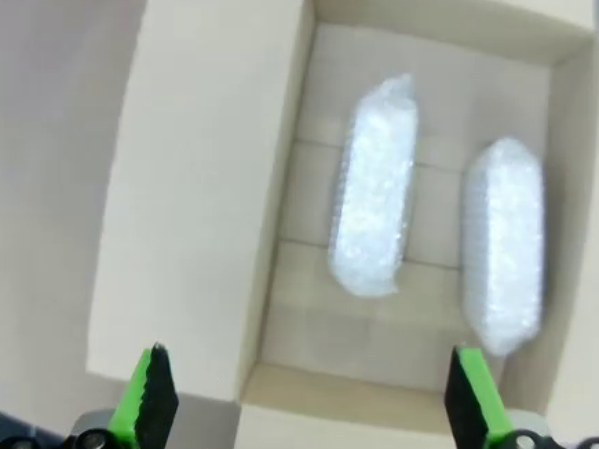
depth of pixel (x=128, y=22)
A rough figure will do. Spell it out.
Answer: Forty-eight centimetres
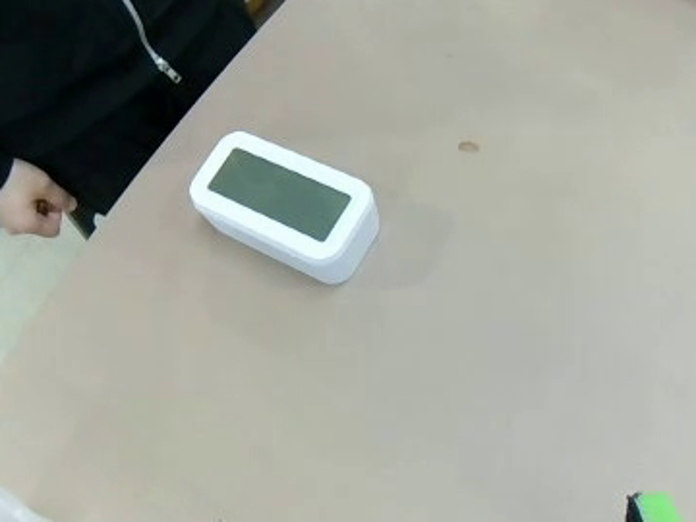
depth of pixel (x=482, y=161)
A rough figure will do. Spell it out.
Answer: Fifty-four centimetres
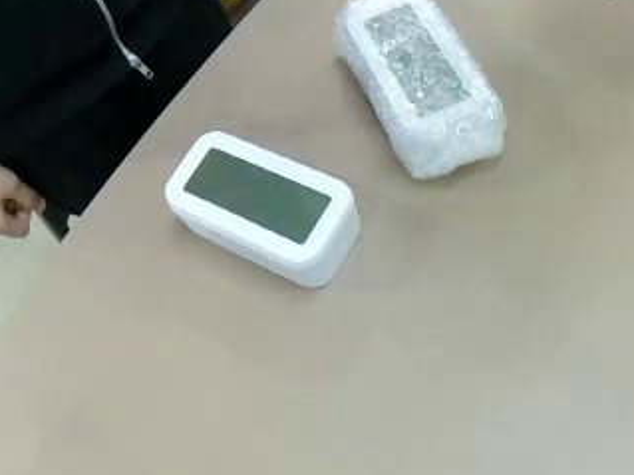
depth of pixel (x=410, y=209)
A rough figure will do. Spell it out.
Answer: Fifty-three centimetres
